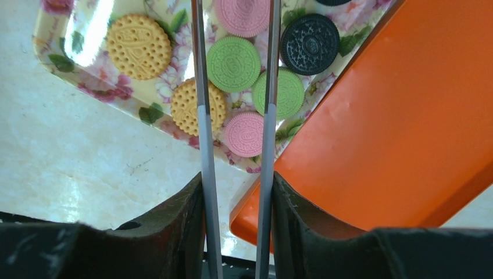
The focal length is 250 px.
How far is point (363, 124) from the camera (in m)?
0.239
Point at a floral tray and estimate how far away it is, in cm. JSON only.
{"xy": [74, 20], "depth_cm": 19.1}
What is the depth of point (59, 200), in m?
0.261
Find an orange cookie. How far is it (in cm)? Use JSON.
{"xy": [139, 45], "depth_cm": 18.9}
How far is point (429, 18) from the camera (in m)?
0.203
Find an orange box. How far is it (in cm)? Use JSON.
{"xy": [385, 159], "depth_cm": 25.5}
